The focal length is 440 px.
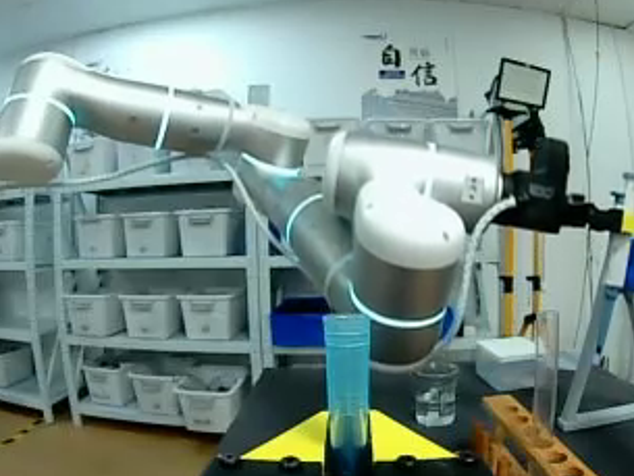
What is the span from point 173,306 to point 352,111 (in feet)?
5.003

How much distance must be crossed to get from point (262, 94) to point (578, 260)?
7.069 feet

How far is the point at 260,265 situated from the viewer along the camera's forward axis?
81.26 inches

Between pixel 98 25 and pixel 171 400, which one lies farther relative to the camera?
pixel 98 25

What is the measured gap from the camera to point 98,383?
2180 millimetres

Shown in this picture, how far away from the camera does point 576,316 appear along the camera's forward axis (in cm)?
244.5

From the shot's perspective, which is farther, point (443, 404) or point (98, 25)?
point (98, 25)

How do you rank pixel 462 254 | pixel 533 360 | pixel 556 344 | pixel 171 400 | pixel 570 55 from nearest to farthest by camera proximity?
pixel 556 344, pixel 462 254, pixel 533 360, pixel 171 400, pixel 570 55

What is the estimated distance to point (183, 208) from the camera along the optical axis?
8.428 feet

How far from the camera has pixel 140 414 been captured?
2094 mm

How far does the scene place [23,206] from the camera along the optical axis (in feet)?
8.388

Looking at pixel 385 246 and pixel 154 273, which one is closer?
pixel 385 246

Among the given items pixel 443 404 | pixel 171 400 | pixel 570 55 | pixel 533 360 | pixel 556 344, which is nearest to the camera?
pixel 556 344

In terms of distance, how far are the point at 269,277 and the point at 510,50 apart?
2.115 m

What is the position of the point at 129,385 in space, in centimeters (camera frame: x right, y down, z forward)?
(-107.2, 81.6, 222.5)

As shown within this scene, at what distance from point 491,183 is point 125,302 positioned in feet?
6.905

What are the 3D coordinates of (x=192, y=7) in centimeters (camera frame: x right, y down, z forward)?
(-87.7, -158.0, 263.2)

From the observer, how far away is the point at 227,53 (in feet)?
8.675

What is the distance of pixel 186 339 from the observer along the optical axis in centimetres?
211.2

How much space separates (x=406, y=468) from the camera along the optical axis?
0.084 meters

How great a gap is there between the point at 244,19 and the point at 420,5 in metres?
1.170

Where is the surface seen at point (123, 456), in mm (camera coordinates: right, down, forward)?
(-975, 1054, 1819)

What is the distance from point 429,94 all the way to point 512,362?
2192 mm
